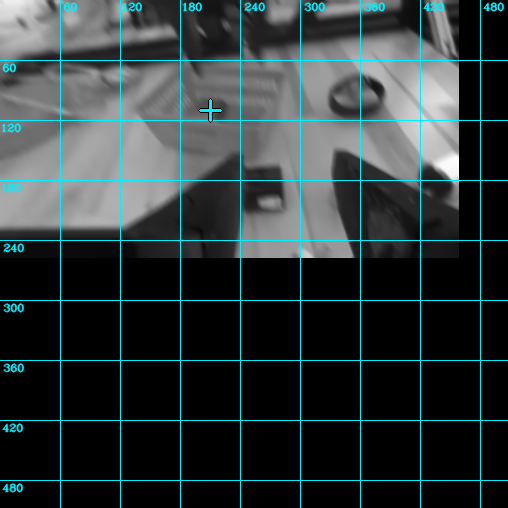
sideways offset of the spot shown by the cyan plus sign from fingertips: 8.0 cm to the left
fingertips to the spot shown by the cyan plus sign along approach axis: 27.4 cm
